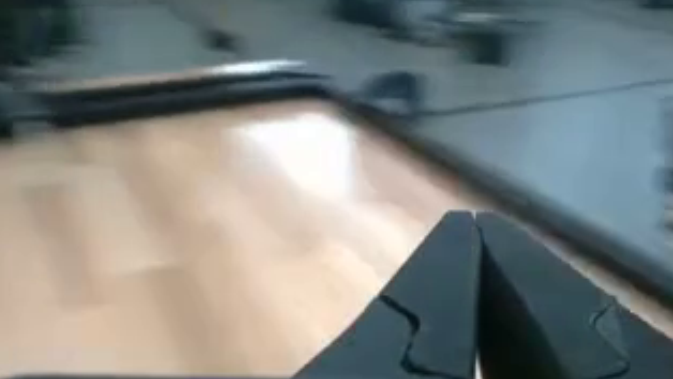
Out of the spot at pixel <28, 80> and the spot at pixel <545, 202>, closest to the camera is the spot at pixel <545, 202>.
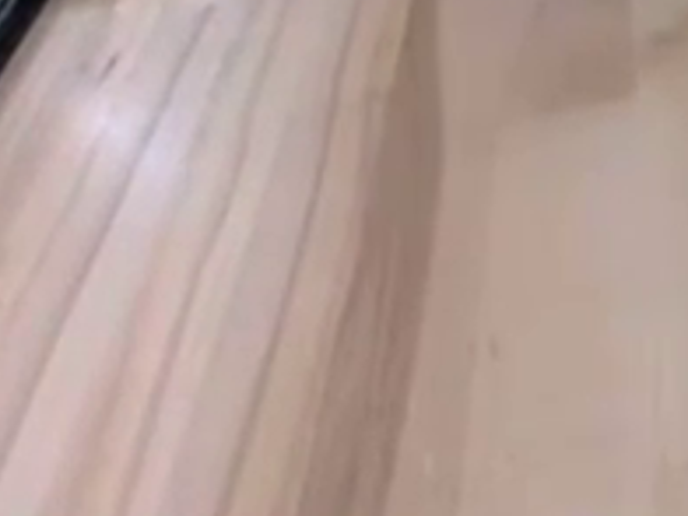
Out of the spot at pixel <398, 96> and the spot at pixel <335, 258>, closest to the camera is the spot at pixel <335, 258>.
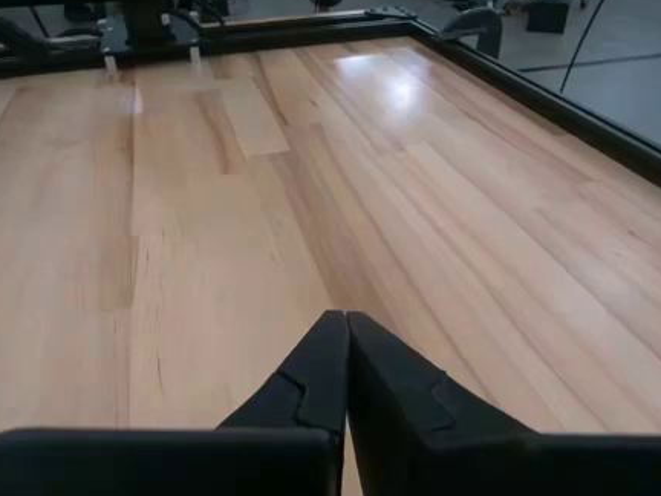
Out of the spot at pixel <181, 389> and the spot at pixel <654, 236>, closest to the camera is the spot at pixel <181, 389>.
